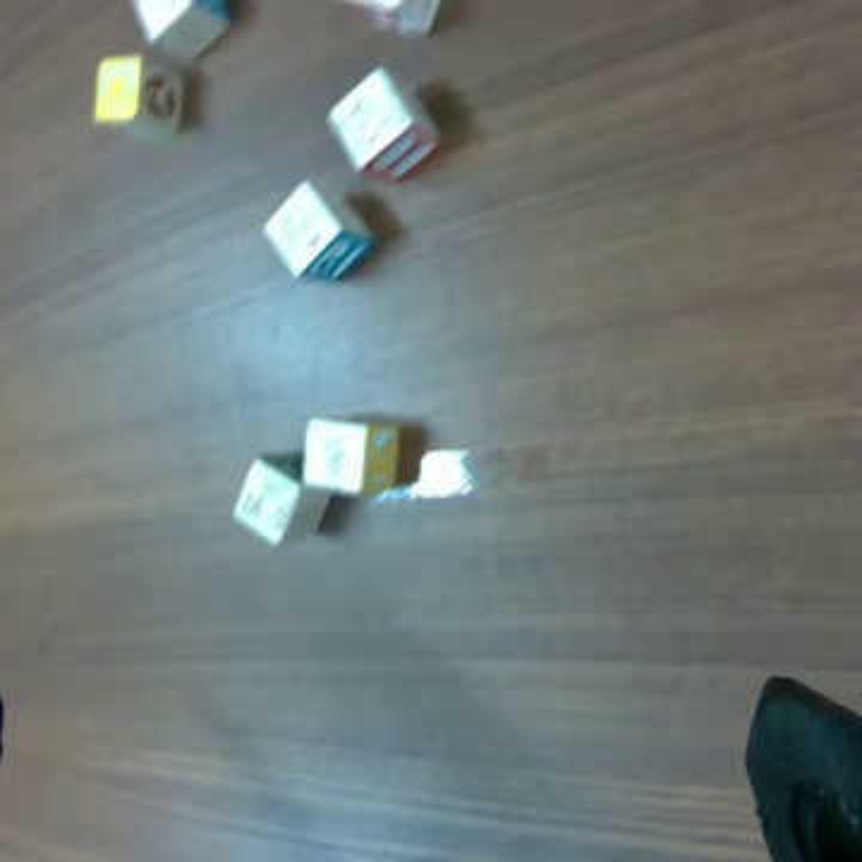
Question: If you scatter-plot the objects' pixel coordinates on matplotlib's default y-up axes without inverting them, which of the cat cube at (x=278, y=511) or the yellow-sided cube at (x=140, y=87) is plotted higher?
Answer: The cat cube

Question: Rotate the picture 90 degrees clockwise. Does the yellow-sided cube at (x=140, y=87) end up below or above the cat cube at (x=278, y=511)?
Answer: Above

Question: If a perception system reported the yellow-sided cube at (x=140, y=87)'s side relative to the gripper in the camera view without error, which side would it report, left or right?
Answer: Left

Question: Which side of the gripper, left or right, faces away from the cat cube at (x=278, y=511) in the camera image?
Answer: Right

